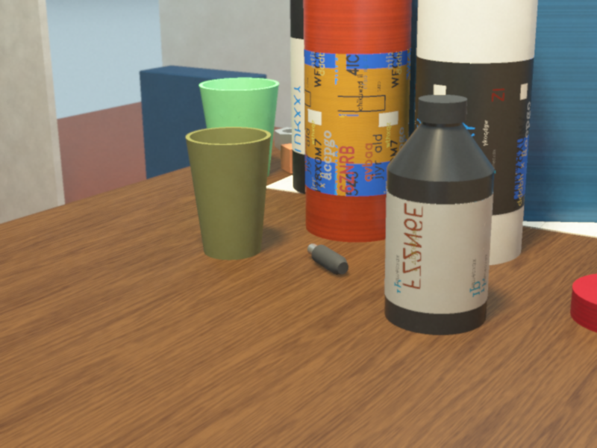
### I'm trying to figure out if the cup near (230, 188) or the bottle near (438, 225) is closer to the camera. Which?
the bottle

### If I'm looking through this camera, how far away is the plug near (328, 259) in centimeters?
67.3 cm

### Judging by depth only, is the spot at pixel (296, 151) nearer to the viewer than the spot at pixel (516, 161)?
nope

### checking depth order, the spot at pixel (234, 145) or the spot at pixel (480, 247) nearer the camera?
the spot at pixel (480, 247)

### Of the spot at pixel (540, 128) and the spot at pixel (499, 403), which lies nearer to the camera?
the spot at pixel (499, 403)

